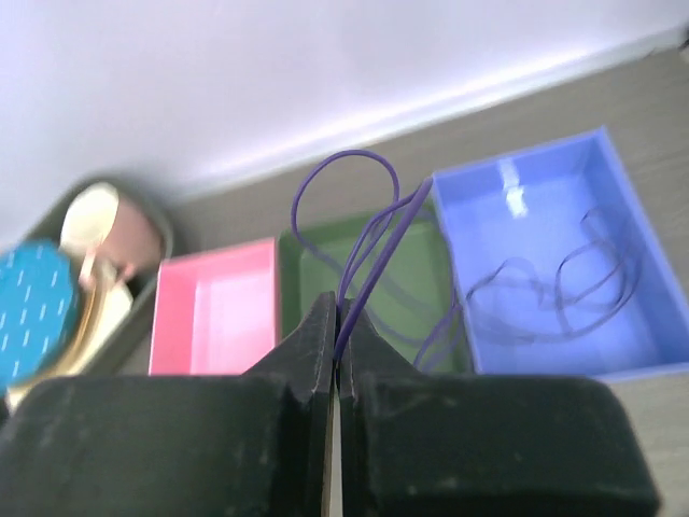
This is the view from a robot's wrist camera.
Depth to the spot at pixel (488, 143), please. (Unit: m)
~0.513 m

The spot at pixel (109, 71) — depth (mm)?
~465 mm

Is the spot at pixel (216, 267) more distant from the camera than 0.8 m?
No

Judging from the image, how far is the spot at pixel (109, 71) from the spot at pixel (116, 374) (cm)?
~36.7 cm

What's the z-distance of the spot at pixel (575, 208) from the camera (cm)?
~44.9 cm

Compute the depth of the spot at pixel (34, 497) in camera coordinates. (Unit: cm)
~2.9 cm

